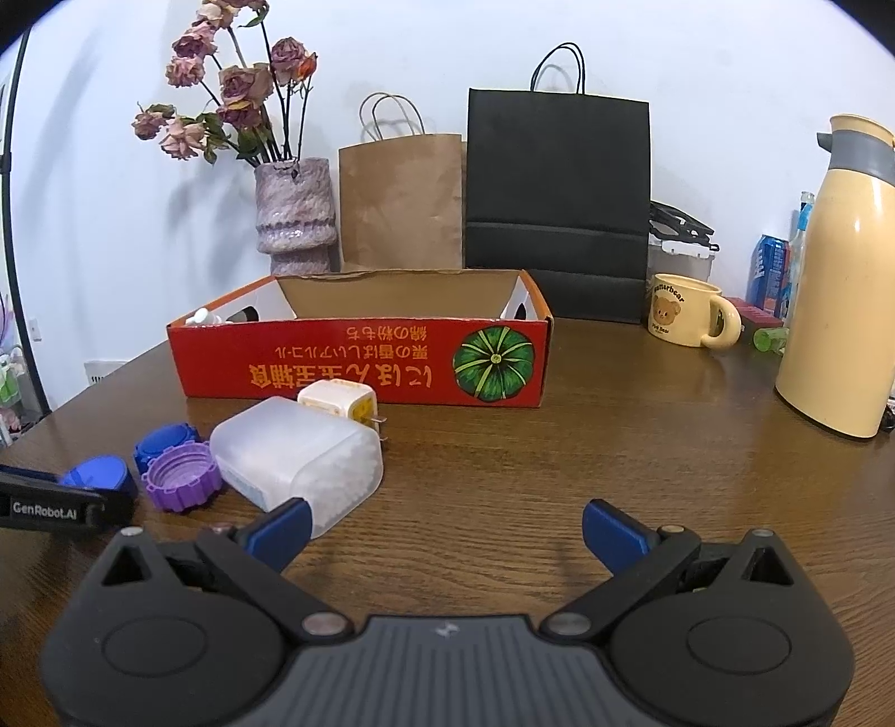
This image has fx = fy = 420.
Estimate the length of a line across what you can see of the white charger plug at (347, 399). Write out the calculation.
Real size ≈ 4.9 cm
Edge pixels: (307, 385), (378, 410)
Apparent size = sqrt((378 - 307)^2 + (410 - 385)^2) = 75 px
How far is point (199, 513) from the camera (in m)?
0.20
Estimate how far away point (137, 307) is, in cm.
80.4
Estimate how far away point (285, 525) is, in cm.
10.7
